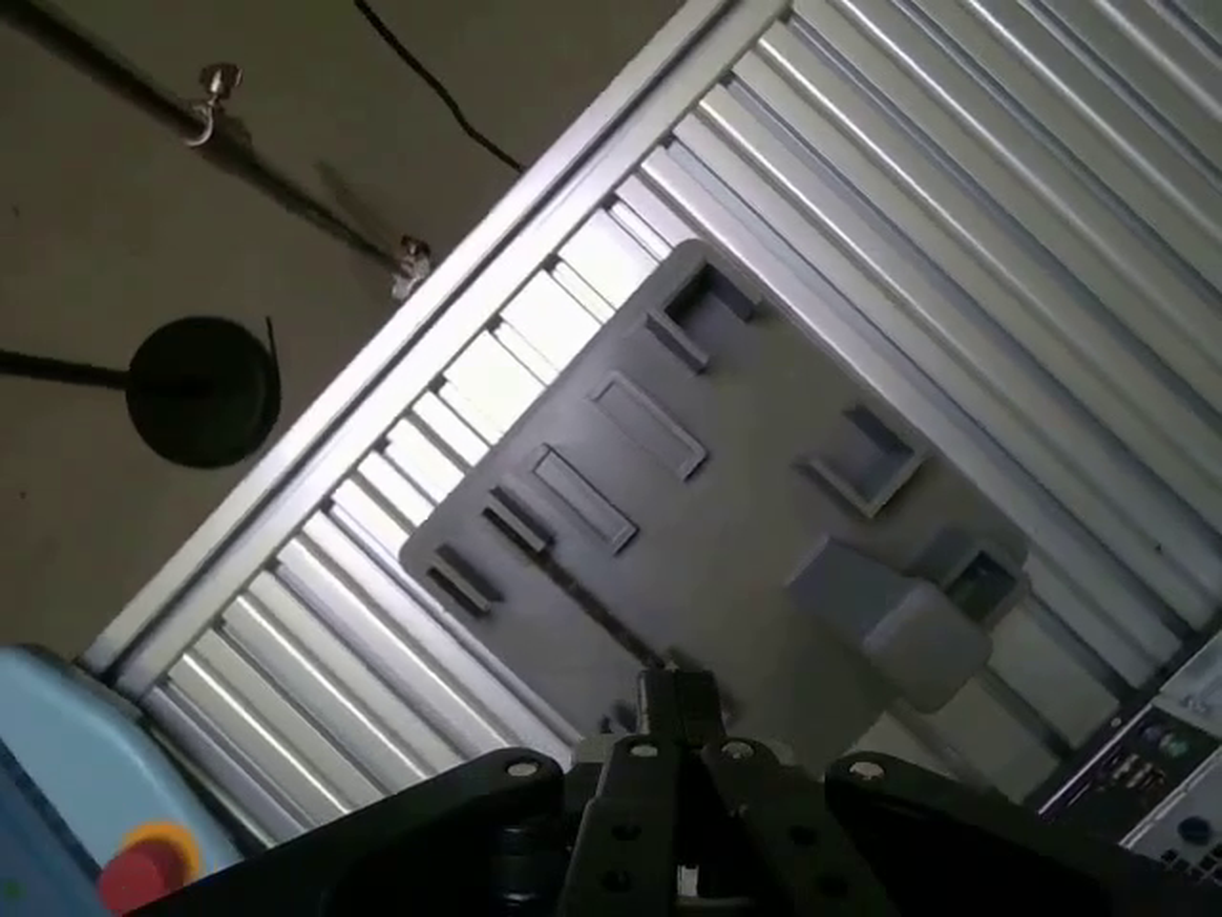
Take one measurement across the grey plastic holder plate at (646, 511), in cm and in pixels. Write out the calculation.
True span ≈ 21.4 cm
Edge pixels: (543, 395), (883, 705)
Span in pixels = √((883 − 543)² + (705 − 395)²) = 460 px
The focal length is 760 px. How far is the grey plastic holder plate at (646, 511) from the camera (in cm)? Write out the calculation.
Depth = focal length × true span ÷ span in pixels = 760 × 21.4 ÷ 460 = 35.4 cm
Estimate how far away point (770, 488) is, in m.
0.35
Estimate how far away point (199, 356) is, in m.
1.16
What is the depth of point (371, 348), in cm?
35.9
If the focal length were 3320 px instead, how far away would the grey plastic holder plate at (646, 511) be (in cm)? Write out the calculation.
Depth = focal length × true span ÷ span in pixels = 3320 × 21.4 ÷ 460 = 154.5 cm
